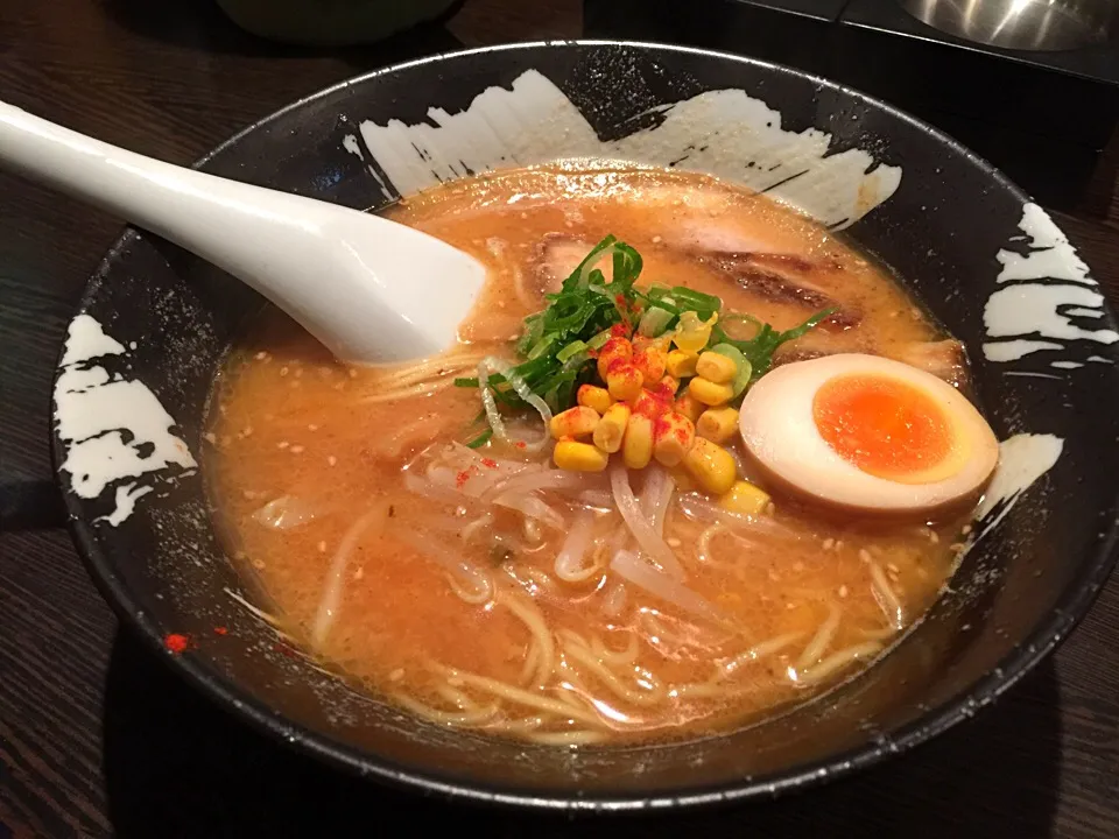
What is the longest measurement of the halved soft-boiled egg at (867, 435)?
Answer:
Approximately 5.3 cm.
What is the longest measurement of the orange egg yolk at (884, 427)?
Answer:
Approximately 3.0 cm.
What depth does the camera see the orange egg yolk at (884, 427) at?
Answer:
Approximately 26.3 cm.
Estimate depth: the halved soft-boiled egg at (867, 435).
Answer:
Approximately 26.1 cm.
